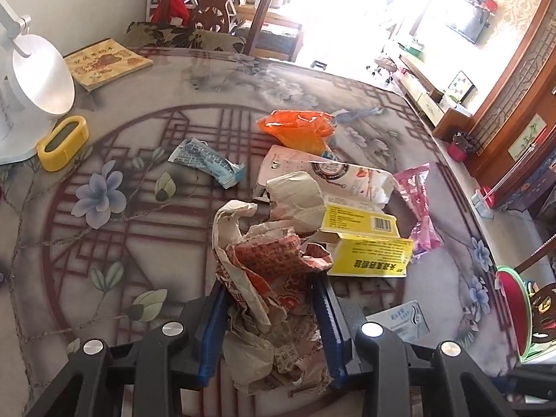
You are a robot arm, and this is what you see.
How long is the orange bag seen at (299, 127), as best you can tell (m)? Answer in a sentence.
The length of the orange bag seen at (299, 127) is about 0.095 meters.
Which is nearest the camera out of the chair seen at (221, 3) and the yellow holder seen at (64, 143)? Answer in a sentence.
When the chair seen at (221, 3) and the yellow holder seen at (64, 143) are compared by distance to the camera, the closer is the yellow holder.
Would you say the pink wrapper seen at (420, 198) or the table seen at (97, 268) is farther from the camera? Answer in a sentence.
Between the pink wrapper seen at (420, 198) and the table seen at (97, 268), the object deeper in the scene is the pink wrapper.
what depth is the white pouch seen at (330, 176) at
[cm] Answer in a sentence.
The depth of the white pouch seen at (330, 176) is 30.2 centimeters.
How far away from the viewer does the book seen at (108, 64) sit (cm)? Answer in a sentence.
The z-distance from the camera to the book seen at (108, 64) is 41.9 centimeters.
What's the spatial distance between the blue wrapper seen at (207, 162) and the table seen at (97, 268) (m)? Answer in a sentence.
As the crow flies, the blue wrapper seen at (207, 162) to the table seen at (97, 268) is 0.168 meters.
